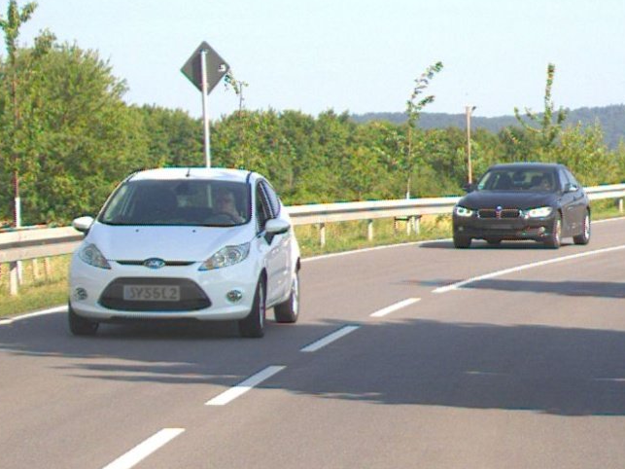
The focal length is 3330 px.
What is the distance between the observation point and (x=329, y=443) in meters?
18.5

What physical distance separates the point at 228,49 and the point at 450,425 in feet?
99.9

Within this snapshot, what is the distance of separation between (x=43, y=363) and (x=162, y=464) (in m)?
8.08

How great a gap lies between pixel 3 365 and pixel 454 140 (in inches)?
2052

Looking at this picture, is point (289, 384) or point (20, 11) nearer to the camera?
point (289, 384)

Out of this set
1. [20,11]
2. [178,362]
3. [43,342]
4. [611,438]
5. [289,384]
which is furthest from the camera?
[20,11]

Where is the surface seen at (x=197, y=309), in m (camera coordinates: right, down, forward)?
(-1.01, 0.66, 29.46)

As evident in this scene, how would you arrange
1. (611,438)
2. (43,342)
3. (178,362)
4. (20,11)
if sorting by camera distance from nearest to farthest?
1. (611,438)
2. (178,362)
3. (43,342)
4. (20,11)

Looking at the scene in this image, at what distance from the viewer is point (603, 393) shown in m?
22.4

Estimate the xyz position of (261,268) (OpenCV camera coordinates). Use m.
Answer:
(-0.44, 0.30, 29.47)

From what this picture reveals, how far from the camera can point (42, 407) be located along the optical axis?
20.8m

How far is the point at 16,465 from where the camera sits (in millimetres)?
17036

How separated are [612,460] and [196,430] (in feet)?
9.30

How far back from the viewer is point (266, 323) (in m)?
30.9

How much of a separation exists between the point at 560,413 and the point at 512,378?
342cm

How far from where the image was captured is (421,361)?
25568 mm

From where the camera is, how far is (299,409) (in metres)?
20.9

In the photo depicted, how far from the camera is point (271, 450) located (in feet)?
58.8

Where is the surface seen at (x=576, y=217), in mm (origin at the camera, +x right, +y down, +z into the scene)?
(4443, -281, 55925)

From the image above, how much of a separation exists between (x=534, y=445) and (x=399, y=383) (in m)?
4.84

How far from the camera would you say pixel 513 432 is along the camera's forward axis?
1918cm

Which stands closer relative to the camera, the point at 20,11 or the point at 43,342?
the point at 43,342

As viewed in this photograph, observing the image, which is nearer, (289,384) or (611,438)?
(611,438)
